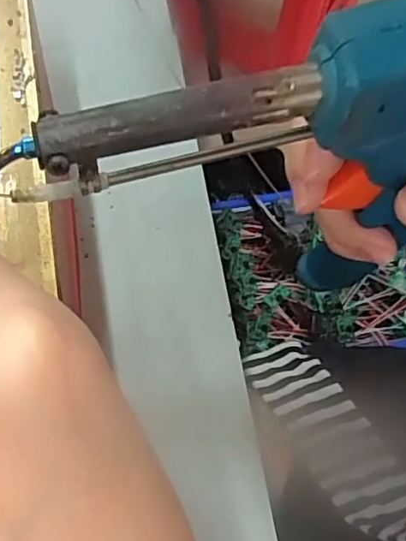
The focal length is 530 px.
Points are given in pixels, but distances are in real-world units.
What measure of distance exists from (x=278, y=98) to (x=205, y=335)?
0.11m

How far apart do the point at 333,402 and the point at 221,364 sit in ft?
0.56

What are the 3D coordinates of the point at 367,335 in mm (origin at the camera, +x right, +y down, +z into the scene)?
(111, 52, 406)

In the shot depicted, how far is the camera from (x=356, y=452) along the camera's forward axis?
36.4cm

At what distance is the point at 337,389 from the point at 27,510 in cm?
34.1

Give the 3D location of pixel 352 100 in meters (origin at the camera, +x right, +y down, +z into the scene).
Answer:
(0.037, -0.041, 0.169)

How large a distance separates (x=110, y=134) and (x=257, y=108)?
42 millimetres

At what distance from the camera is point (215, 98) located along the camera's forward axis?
167 mm

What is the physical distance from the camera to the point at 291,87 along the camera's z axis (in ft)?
0.56

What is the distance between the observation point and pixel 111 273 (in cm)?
25.0

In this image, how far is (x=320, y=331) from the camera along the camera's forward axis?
0.41 meters

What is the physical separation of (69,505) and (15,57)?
0.676ft

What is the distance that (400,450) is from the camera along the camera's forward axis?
0.36 metres

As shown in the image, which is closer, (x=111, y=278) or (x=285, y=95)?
(x=285, y=95)

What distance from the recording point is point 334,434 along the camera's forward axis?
0.37 m

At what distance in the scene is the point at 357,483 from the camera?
0.35 meters

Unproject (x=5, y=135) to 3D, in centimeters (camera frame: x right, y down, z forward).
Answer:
(-7.7, -5.0, 21.3)

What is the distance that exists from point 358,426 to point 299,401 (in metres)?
0.04

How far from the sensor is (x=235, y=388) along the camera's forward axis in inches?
9.53

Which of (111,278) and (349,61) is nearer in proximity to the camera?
(349,61)
